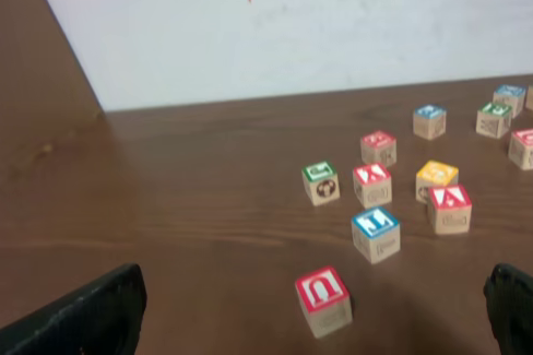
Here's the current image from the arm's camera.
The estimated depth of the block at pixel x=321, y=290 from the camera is 9.7 in.
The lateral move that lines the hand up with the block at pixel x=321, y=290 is 0.3 in to the right.
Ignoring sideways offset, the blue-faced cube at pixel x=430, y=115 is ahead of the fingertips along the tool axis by 13.3 in.
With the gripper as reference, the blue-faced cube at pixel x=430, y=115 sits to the right.
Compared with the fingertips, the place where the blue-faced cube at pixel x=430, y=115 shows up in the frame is higher.
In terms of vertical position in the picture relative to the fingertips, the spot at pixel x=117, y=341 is further down.
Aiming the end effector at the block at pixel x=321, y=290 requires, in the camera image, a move down.
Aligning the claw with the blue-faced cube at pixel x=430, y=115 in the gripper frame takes 5.6 in to the right and 2.7 in down.
